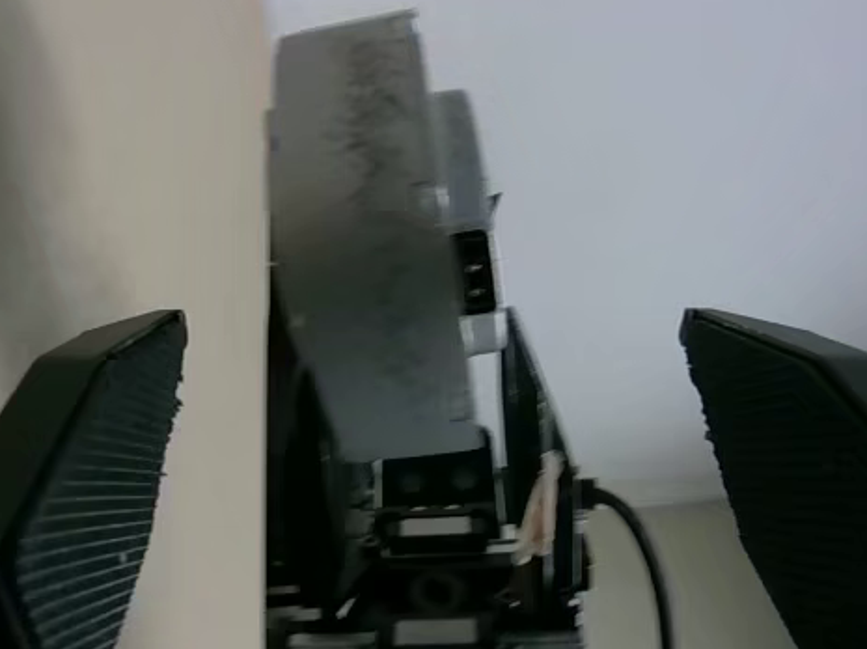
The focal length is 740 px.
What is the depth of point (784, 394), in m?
0.078
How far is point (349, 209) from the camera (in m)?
0.101
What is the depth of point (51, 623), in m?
0.063
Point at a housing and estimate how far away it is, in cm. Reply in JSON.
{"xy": [355, 252], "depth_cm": 10.1}
